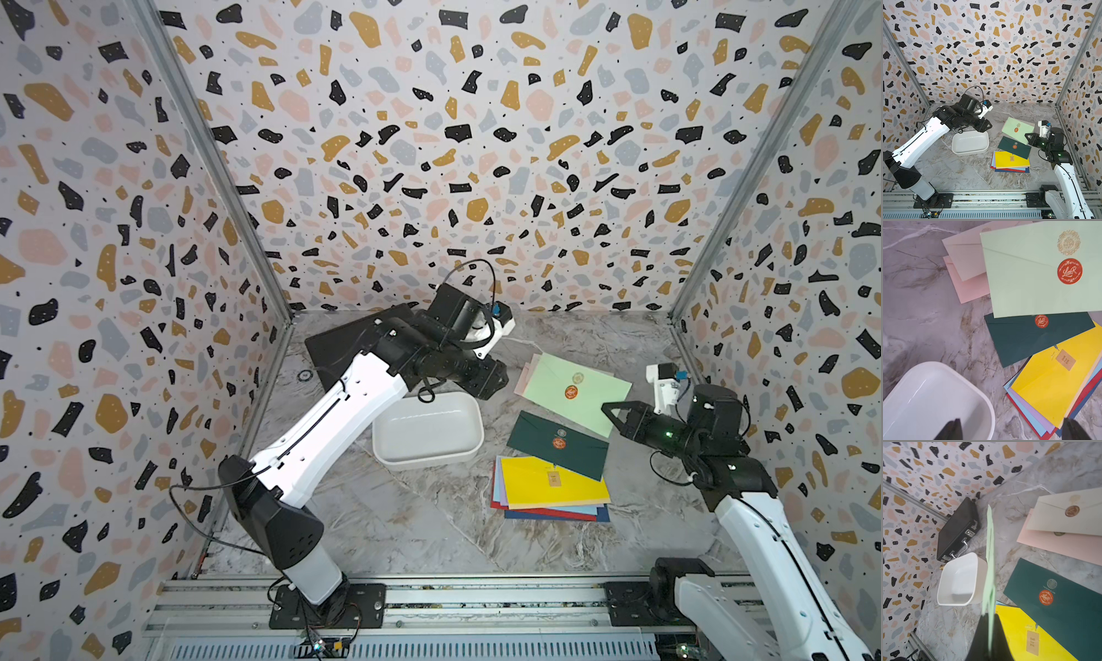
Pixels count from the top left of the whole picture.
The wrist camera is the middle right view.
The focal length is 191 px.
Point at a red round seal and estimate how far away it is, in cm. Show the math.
Pixel: (1069, 271)
Opposite edges: (1057, 271), (1082, 271)
Size in the image = 1082 − 1057 = 25 px
Real size ≈ 3.0 cm
Depth = focal length × real size ÷ size in the image = 191 × 3.0 ÷ 25 = 22.9 cm
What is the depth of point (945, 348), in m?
0.377
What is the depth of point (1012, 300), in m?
0.257
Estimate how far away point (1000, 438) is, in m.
0.354
